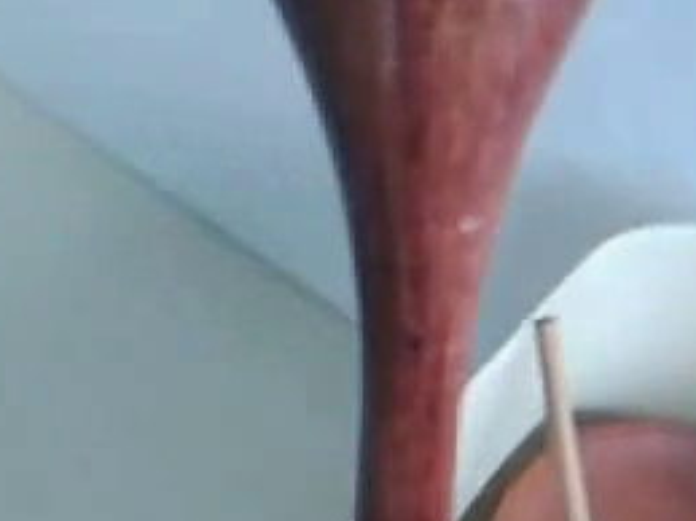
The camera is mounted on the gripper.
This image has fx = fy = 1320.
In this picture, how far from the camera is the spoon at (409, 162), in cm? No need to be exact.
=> The distance from the camera to the spoon at (409, 162) is 10 centimetres.
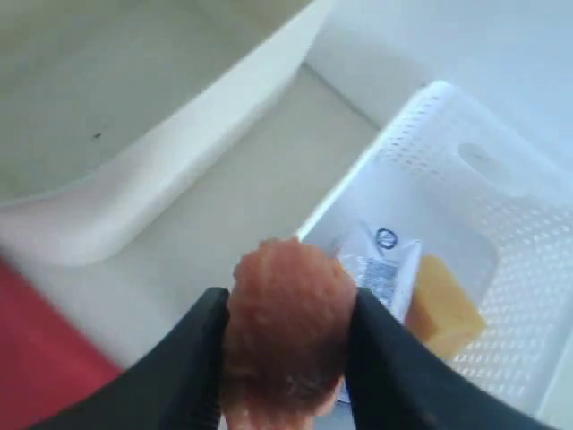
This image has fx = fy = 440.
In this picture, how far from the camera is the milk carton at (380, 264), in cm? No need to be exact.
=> The distance from the camera to the milk carton at (380, 264) is 26 centimetres.
